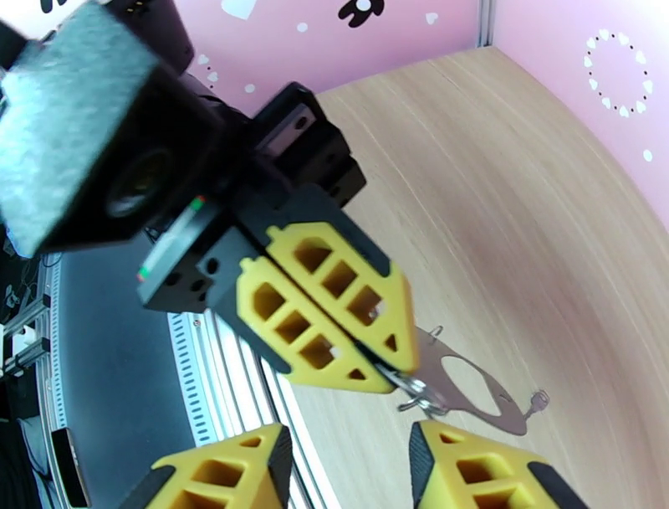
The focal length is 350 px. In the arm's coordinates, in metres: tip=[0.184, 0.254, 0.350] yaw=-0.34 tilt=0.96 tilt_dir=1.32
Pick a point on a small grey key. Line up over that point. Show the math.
Small grey key: pixel (539, 400)
Spot straight below the gripper: (386, 430)
Offset right in the image ≈ 0.202 m
Offset up in the image ≈ 0.014 m
Image right, in the arm's axes = (cos(yaw), sin(yaw)) = (cos(-0.34), sin(-0.34)) = (0.943, -0.333)
Image up, in the arm's axes = (-sin(yaw), cos(yaw)) = (0.333, 0.943)
Move = offset right × image right + offset up × image up = 0.202 × (0.943, -0.333) + 0.014 × (0.333, 0.943) = (0.195, -0.054) m
New position = tip + move = (0.184, 0.254) + (0.195, -0.054) = (0.379, 0.200) m
Distance to move = √(0.195² + (-0.054)²) = 0.202 m
Lined up to begin with (within 0.02 m)? 0.202 ≥ 0.02, so no
